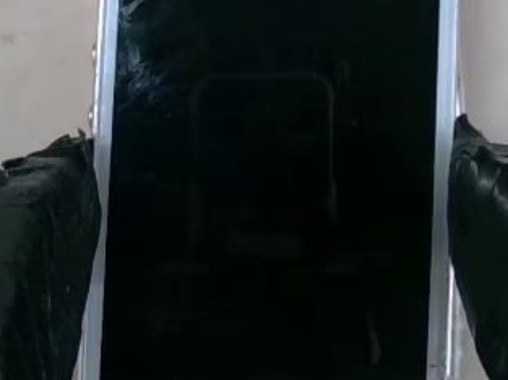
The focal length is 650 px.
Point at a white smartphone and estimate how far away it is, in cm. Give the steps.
Location: (265, 335)
Endpoints: (99, 185), (445, 196)
Size in pixels = √((445 - 99)² + (196 - 185)²) = 346 px
Physical size ≈ 5.1 cm
Depth = focal length · physical size / size in pixels = 650 · 5.1 / 346 = 9.6 cm
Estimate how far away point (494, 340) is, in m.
0.079
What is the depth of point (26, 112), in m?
0.106
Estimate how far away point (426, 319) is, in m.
0.093
